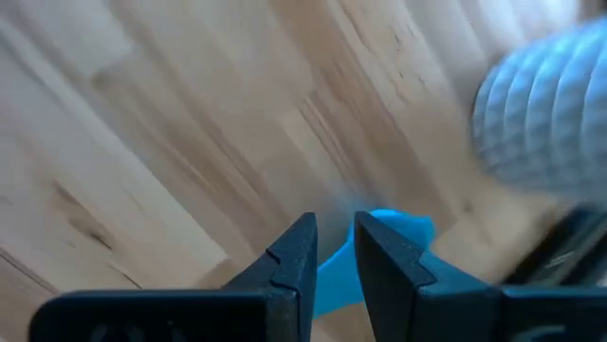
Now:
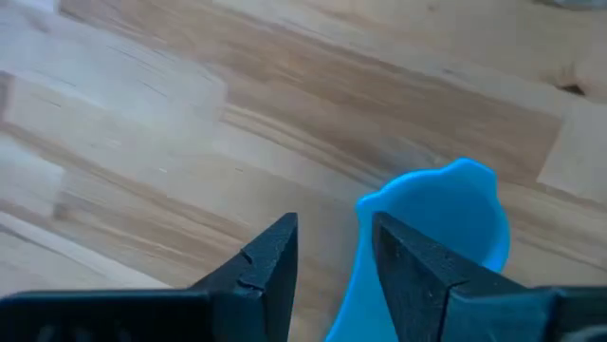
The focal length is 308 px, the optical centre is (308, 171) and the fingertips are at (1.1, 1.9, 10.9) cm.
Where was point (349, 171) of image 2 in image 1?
[352, 185]
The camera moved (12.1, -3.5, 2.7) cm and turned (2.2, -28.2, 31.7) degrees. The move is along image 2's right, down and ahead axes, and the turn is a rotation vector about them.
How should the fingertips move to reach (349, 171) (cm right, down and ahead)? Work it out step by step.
Match in image 1: (352, 185)
Lens distortion: small
Without the rotation = (352, 185) rotated by (-2.2, 28.2, -31.7) degrees = (530, 122)
Parallax in x = 530 - 349 = 181 px
Pixels from centre = 530 - 308 = 222 px
Depth = (focal length * move right - pixels from centre * move ahead) / parallax = (308 * 12.1 - 222 * 2.7) / 181 = (3726.8 - 599.4) / 181 = 3127.4 / 181 = 17.3 cm
Right of the camera = (x - centre x) * depth / focal length = (349 - 308) * 17.3 / 308 = 2.3 cm
Down from the camera = (y - centre y) * depth / focal length = (171 - 171) * 17.3 / 308 = 0.0 cm
From the fingertips = (right, down, depth) - fingertips = (2.3, 0.0, 17.3) - (1.1, 1.9, 10.9) = (1.2, -1.9, 6.4) cm
Would closing now pinch that exact spot? no
